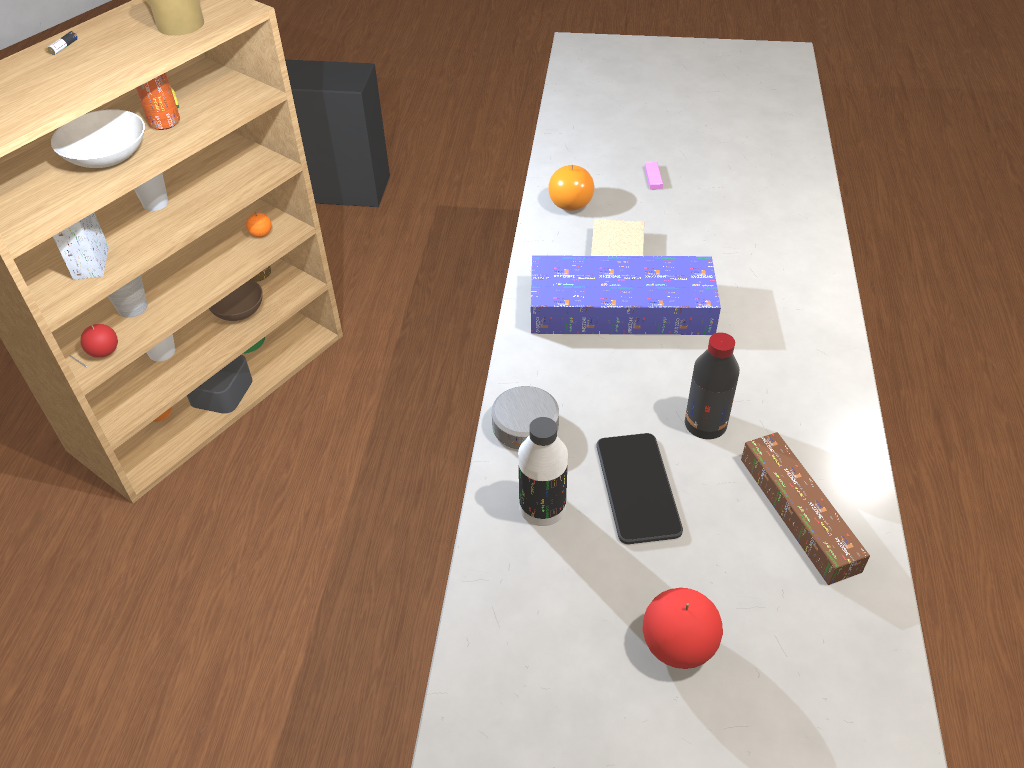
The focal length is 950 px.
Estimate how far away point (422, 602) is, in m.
2.045
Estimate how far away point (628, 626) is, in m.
1.016
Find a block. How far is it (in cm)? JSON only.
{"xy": [653, 175], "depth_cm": 155.9}
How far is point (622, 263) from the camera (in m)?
1.345
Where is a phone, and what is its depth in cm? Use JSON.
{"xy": [638, 489], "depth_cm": 112.9}
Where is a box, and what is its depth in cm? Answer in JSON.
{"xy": [804, 509], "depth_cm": 107.2}
